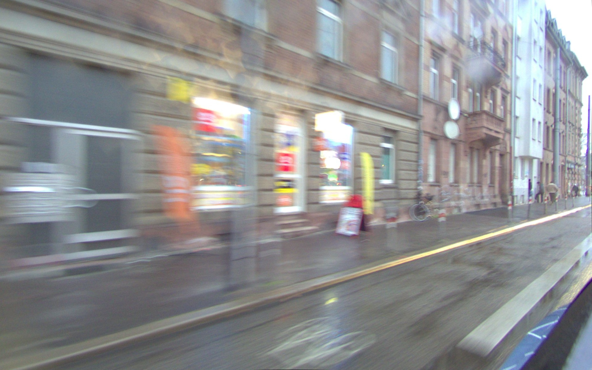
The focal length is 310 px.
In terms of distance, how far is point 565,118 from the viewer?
31.4m

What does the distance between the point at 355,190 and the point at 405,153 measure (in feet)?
10.4

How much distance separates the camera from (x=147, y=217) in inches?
228

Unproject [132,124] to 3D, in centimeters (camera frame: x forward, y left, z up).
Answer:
(583, 303, 104)

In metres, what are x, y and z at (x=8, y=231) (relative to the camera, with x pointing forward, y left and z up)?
(4.52, 4.19, -0.71)

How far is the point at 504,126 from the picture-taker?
19040mm

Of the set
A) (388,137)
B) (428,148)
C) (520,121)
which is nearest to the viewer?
(388,137)

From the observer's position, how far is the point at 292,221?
8.16 m

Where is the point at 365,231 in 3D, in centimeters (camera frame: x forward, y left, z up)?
(882, -213, -139)

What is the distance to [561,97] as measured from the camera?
86.4 feet

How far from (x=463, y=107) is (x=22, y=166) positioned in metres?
16.7

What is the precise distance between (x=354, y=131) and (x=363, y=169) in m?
1.23

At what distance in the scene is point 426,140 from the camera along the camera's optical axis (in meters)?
12.9

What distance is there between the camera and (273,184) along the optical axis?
765cm

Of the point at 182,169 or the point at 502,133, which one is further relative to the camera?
the point at 502,133

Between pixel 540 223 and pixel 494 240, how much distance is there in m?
5.41

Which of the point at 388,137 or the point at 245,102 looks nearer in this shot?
the point at 245,102

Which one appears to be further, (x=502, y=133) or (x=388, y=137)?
(x=502, y=133)

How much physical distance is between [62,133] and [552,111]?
3628 centimetres

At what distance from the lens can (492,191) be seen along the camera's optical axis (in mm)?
18221

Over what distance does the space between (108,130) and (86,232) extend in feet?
5.81

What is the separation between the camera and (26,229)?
484cm

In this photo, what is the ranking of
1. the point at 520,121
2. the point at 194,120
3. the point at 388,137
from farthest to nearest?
the point at 520,121, the point at 388,137, the point at 194,120
